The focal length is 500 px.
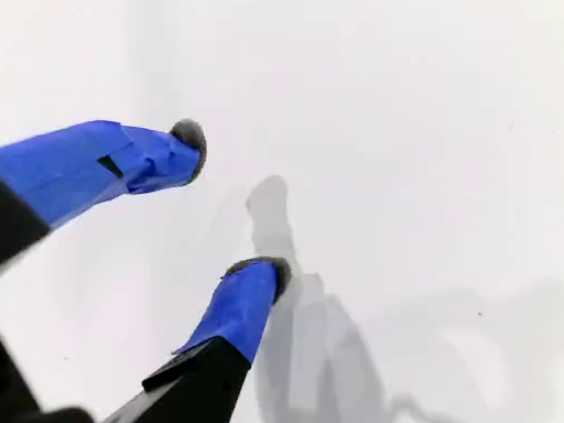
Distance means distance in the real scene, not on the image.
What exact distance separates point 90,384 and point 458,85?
19.4 centimetres

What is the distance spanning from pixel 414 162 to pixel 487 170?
19 mm

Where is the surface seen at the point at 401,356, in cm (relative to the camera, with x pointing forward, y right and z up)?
(14.0, 3.4, -4.1)

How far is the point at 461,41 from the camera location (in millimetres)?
129

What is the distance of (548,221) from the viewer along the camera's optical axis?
11.9 cm

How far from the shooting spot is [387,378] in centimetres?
14.3

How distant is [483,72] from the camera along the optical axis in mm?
125

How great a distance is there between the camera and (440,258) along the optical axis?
5.22 inches

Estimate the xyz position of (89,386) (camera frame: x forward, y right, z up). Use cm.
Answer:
(22.3, -8.4, -7.6)

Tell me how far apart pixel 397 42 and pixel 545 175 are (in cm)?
5.5

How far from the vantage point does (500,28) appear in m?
0.122

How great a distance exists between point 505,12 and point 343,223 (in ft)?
0.229

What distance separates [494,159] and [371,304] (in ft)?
0.173

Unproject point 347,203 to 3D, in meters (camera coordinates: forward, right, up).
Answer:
(0.148, 0.020, 0.002)

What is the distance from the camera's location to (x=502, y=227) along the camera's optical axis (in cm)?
12.4

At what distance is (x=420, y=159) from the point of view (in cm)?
13.5

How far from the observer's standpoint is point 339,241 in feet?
0.490

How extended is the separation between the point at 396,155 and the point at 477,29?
3.8 cm
